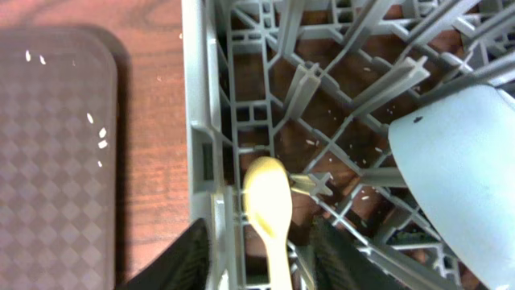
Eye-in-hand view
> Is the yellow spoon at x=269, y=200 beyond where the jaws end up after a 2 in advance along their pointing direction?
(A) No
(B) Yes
B
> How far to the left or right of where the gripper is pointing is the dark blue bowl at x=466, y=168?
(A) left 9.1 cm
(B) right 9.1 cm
B
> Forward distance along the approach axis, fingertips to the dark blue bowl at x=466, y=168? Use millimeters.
25 mm
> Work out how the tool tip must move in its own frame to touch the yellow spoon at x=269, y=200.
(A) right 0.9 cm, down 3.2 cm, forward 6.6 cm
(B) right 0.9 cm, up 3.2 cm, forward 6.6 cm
A
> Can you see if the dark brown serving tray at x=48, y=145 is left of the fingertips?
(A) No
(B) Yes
B
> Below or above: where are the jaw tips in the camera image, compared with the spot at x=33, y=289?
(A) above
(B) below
A
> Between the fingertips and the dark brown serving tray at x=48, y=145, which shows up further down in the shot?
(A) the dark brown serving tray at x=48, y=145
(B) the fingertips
B
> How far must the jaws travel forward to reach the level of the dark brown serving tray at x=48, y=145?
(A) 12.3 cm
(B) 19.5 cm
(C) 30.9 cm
A
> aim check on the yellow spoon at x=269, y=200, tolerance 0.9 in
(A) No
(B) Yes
A
